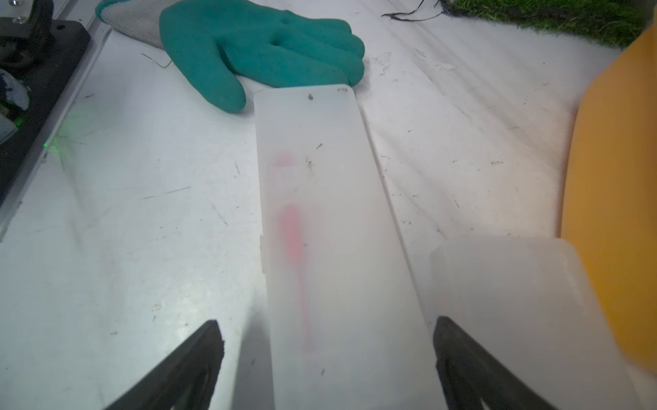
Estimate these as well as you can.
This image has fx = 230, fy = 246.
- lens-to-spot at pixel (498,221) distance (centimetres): 15.3
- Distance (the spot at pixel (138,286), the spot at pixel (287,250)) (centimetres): 7.8
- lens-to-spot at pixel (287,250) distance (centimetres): 12.8
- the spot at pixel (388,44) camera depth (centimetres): 22.8
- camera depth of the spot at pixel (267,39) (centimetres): 18.4
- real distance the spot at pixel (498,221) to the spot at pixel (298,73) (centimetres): 17.2
